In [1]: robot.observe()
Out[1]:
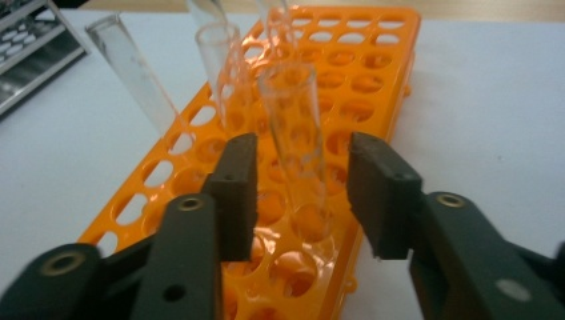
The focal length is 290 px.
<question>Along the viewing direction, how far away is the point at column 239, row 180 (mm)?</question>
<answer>It's roughly 75 millimeters from the lens.</answer>
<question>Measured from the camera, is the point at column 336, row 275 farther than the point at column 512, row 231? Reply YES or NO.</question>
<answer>NO.</answer>
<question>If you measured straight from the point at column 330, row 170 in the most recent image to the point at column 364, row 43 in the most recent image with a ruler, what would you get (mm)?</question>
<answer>I'd say 104 millimeters.</answer>
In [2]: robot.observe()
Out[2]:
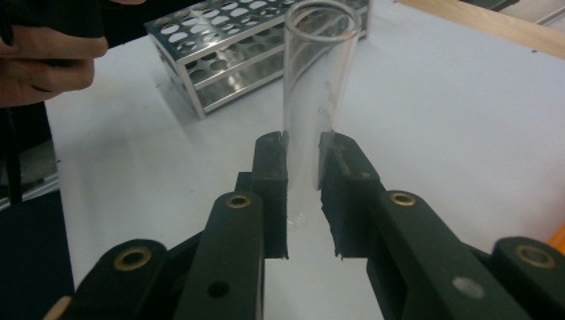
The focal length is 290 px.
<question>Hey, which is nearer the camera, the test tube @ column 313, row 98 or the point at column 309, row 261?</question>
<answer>It looks like the test tube @ column 313, row 98 is nearer.</answer>
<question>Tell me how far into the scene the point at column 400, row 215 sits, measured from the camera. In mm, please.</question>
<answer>Depth: 68 millimeters.</answer>
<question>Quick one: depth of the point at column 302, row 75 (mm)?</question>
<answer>Maybe 67 millimeters.</answer>
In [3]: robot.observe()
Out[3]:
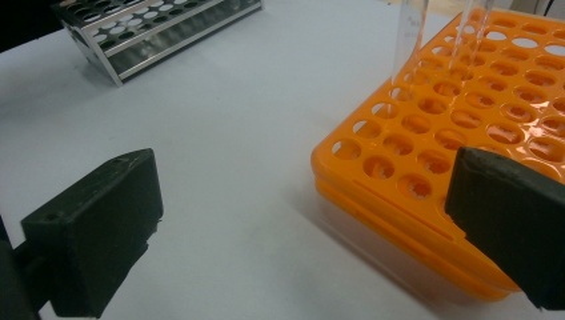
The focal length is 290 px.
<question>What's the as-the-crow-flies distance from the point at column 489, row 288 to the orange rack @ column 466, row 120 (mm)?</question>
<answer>101 millimeters</answer>
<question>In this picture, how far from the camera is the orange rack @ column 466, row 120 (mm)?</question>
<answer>Approximately 185 millimeters.</answer>
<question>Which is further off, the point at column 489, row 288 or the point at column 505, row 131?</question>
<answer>The more distant is the point at column 505, row 131.</answer>
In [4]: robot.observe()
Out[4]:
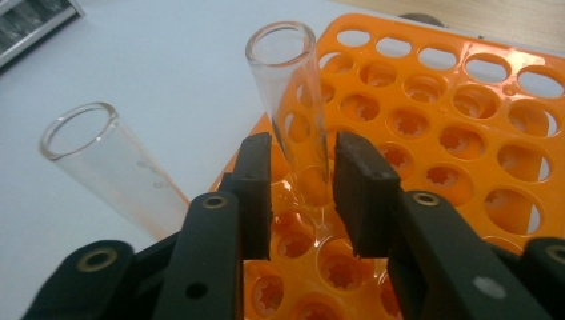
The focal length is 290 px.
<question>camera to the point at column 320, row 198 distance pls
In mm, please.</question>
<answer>Depth: 109 millimeters.</answer>
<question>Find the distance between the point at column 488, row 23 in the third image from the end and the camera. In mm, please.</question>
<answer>About 406 millimeters.</answer>
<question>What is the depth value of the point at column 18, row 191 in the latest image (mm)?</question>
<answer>The camera is 195 millimeters from the point at column 18, row 191 in the latest image.</answer>
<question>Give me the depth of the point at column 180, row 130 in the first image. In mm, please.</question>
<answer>Around 168 millimeters.</answer>
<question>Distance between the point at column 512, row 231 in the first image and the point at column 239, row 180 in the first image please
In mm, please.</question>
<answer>Just about 156 millimeters.</answer>
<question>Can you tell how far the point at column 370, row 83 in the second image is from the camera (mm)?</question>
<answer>I'd estimate 319 millimeters.</answer>
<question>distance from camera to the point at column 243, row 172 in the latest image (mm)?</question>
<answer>Roughly 78 millimeters from the viewpoint.</answer>
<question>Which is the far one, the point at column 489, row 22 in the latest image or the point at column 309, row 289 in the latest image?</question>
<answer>The point at column 489, row 22 in the latest image is the more distant one.</answer>
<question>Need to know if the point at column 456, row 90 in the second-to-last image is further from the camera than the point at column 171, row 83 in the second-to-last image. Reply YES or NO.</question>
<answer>NO.</answer>
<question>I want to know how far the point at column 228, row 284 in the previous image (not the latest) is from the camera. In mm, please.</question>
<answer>Depth: 182 millimeters.</answer>
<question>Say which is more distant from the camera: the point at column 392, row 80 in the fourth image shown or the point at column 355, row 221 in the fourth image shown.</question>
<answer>I think the point at column 392, row 80 in the fourth image shown.</answer>
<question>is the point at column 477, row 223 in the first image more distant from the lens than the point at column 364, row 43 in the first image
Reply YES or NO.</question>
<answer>NO.</answer>
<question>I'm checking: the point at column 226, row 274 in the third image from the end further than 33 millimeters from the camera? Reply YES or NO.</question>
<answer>YES.</answer>
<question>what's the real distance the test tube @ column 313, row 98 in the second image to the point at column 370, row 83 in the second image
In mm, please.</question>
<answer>Close to 272 millimeters.</answer>
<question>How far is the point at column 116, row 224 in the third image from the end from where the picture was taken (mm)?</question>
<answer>That's 241 millimeters.</answer>
